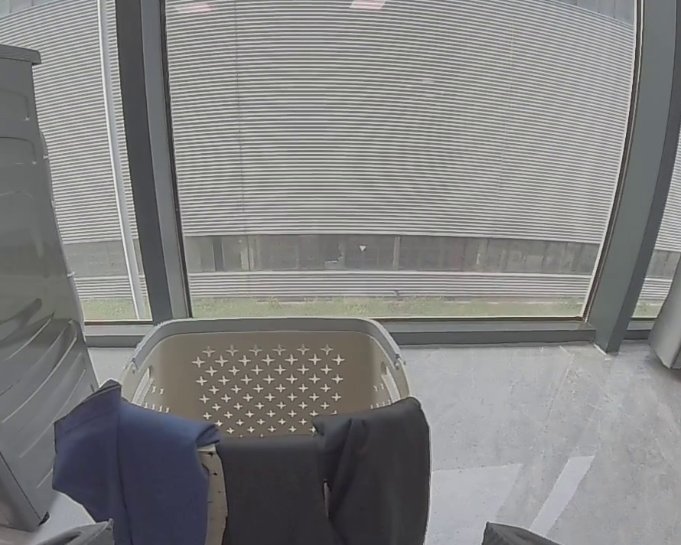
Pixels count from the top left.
The camera sees the spot at (428, 118) at a depth of 111.8 centimeters.
The camera sees the spot at (590, 155) at a depth of 120.4 centimeters.
The camera sees the spot at (161, 401) at a depth of 56.9 centimeters.
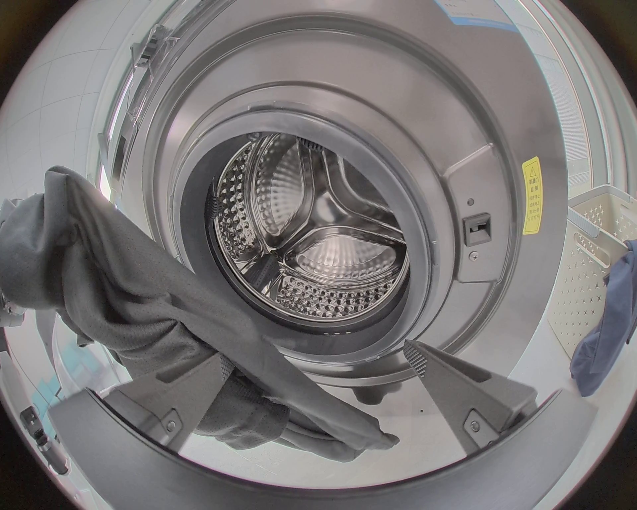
The camera sees the spot at (261, 268) at a depth of 46.4 centimeters.
The camera sees the spot at (378, 368) at a depth of 21.2 centimeters.
The camera sees the spot at (356, 267) at a depth of 47.5 centimeters.
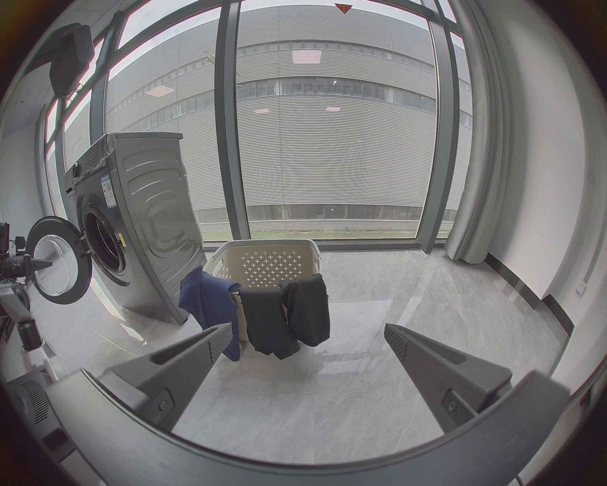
The camera sees the spot at (229, 123) at a depth of 80.0 centimeters.
The camera sees the spot at (414, 230) at a depth of 126.8 centimeters.
The camera sees the spot at (407, 341) at a depth of 7.4 centimeters.
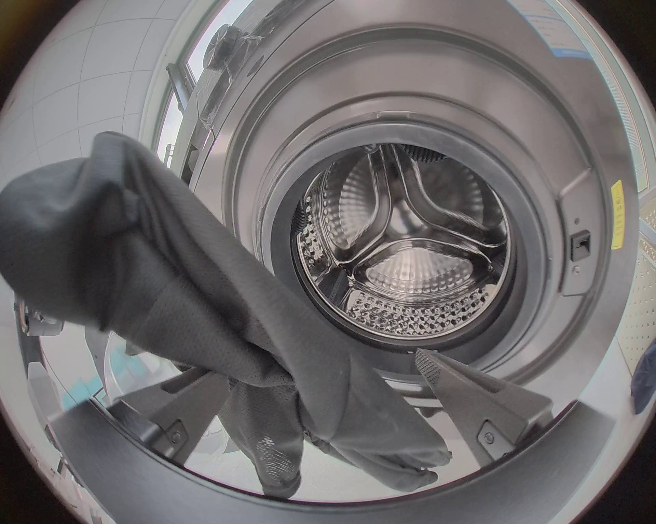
The camera sees the spot at (480, 336) at a depth of 17.3 centimeters.
The camera sees the spot at (488, 210) at a depth of 29.9 centimeters.
The camera sees the spot at (394, 270) at a depth of 47.7 centimeters.
